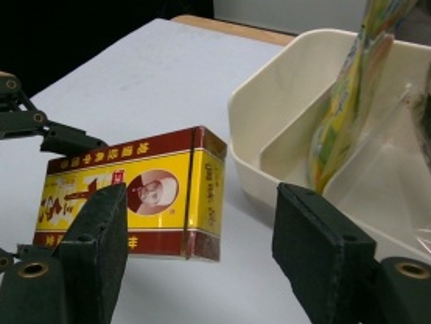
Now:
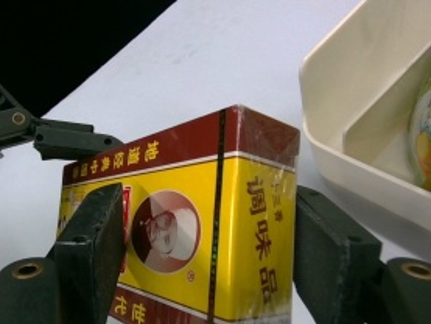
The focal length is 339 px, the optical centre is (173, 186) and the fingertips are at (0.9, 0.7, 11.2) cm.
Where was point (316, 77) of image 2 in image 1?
[241, 110]
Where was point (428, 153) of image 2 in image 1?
[318, 171]
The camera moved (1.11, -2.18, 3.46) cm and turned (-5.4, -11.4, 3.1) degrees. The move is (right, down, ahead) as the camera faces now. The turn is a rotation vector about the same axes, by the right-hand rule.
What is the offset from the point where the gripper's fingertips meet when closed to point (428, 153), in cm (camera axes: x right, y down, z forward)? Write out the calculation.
Match in image 1: (318, 171)
Lens distortion: small
Without the rotation = (318, 171) rotated by (5.4, 11.4, -3.1) degrees = (406, 124)
Parallax in y = 124 - 153 = -29 px
Pixels from centre = 124 - 186 = -62 px
Depth = (focal length × move down - pixels from centre × move ahead) / parallax = (339 × (-2.18) - (-62) × 3.46) / (-29) = (-739.02 - (-214.52)) / (-29) = -524.5 / (-29) = 18.1 cm
Right of the camera ≈ 13.8 cm
Down from the camera ≈ -1.8 cm
Offset = (right, down, depth) - fingertips = (13.8, -1.8, 18.1) - (0.9, 0.7, 11.2) = (12.9, -2.5, 6.9) cm
Would closing now pinch that exact spot? no
